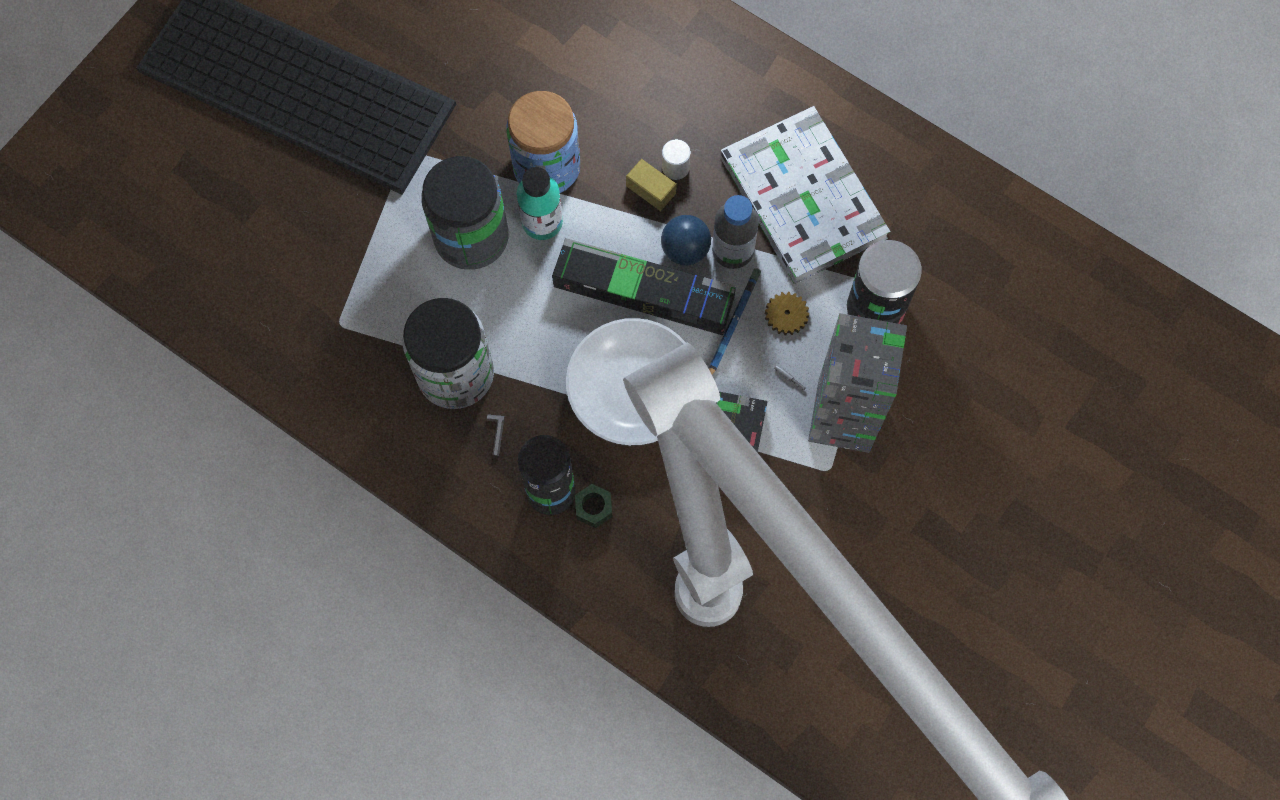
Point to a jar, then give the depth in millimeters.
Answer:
(465, 212), 1727 millimeters

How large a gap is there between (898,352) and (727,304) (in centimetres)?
26.2

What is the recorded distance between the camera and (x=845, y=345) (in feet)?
5.226

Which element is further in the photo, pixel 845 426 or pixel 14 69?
pixel 14 69

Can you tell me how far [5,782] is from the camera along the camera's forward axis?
2.376 metres

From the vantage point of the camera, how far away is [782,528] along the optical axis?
4.206 feet

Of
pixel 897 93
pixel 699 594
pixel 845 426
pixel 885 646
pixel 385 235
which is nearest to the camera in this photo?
pixel 885 646

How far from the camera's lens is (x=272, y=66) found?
190.7cm

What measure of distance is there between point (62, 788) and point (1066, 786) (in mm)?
1475

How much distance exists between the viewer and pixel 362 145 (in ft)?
6.149

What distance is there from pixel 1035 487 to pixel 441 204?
2.331ft

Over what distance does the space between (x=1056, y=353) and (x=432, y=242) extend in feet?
2.346

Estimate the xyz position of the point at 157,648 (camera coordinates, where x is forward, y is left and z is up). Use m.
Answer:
(2.435, 0.724, -0.373)

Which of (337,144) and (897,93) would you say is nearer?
(337,144)

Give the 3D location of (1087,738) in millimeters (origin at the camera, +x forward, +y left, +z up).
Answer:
(1680, -464, -351)

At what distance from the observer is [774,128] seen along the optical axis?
1.874 m

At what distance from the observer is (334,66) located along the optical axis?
1908 millimetres

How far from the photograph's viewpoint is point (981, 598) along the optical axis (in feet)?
5.661
